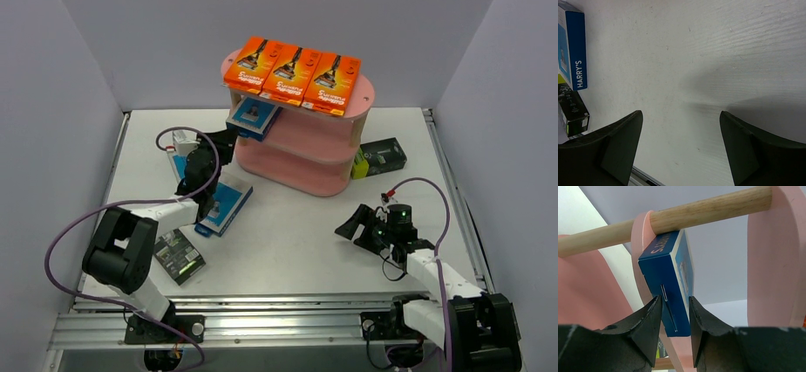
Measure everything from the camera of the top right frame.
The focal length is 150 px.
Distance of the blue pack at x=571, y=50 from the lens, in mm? 336 millimetres.
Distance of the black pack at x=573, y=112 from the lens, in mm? 425 millimetres.
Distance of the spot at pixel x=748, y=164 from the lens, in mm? 84 millimetres.
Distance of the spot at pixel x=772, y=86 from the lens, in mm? 120 millimetres.
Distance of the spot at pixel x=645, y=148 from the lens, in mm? 275 millimetres.
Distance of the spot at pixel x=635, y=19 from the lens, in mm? 212 millimetres.
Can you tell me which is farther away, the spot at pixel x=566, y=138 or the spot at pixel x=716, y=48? The spot at pixel x=566, y=138.
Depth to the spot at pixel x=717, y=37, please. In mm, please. 141 millimetres.
